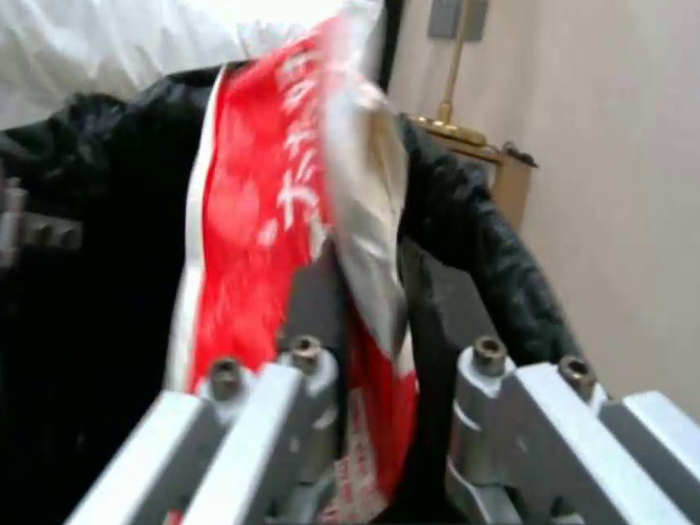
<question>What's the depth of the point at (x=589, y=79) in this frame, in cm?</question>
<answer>105.8 cm</answer>
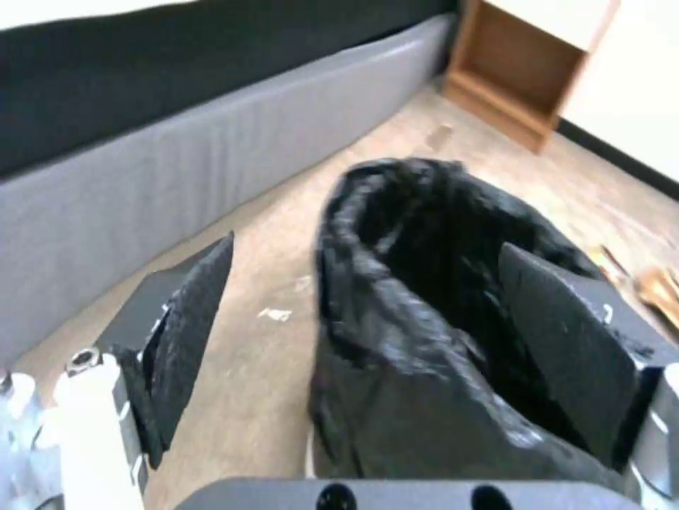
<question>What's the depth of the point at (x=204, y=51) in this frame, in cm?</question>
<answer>44.1 cm</answer>
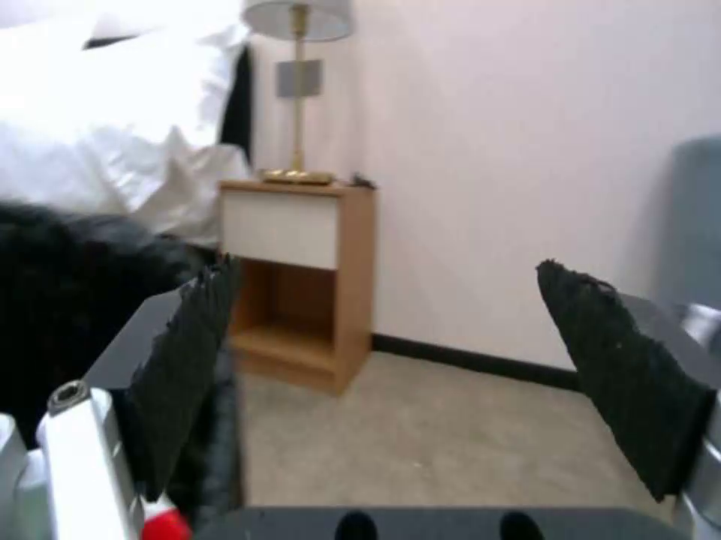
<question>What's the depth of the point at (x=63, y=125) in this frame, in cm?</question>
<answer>71.3 cm</answer>
